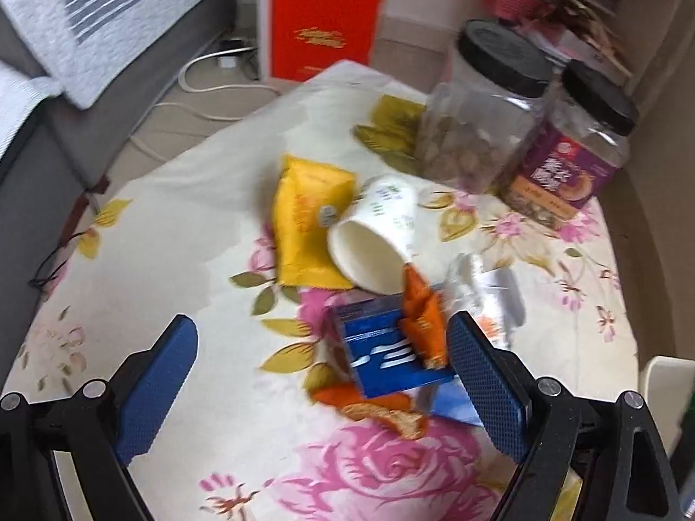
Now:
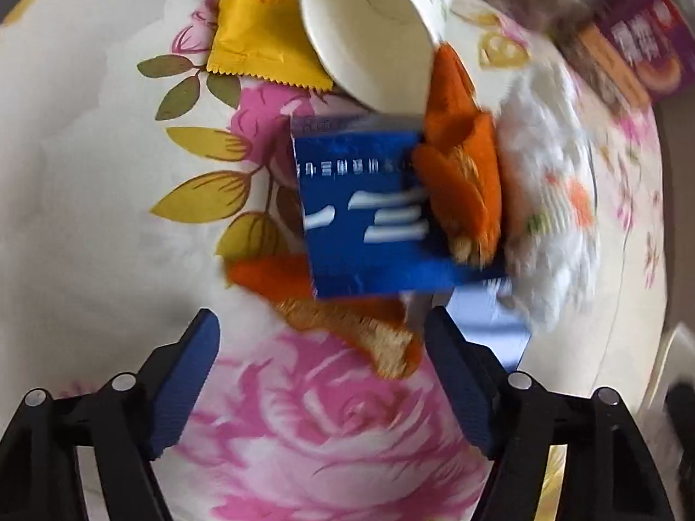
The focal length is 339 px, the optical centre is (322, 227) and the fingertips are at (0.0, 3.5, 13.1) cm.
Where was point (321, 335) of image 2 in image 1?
[369, 423]
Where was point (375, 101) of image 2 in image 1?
[378, 289]
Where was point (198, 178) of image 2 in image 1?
[286, 347]
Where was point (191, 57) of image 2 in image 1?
[265, 273]
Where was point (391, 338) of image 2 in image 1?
[408, 419]
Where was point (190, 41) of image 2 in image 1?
[261, 261]
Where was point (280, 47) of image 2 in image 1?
[320, 265]
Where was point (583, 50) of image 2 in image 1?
[517, 195]
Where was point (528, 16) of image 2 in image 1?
[474, 183]
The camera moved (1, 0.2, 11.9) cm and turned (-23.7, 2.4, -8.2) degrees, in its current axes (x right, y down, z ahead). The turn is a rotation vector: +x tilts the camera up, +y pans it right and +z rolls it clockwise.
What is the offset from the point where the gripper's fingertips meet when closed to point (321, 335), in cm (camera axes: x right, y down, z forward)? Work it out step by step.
In image 1: (369, 423)
Lens distortion: too large to triangulate
Depth by eye ≈ 13.9 cm
Right of the camera ≈ 0.0 cm
Down from the camera ≈ 4.6 cm
From the fingertips = (right, down, depth) - fingertips = (0.0, 4.6, 13.9) - (0.0, 3.5, 13.1) = (0.0, 1.1, 0.8) cm
Between the fingers? maybe
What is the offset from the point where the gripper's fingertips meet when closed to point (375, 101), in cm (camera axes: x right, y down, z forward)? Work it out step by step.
In image 1: (378, 289)
Lens distortion: too large to triangulate
Depth by eye ≈ 14.8 cm
Right of the camera ≈ 2.5 cm
Down from the camera ≈ -5.9 cm
From the fingertips = (right, down, depth) - fingertips = (2.5, -5.9, 14.8) - (0.0, 3.5, 13.1) = (2.5, -9.4, 1.7) cm
Between the fingers? no
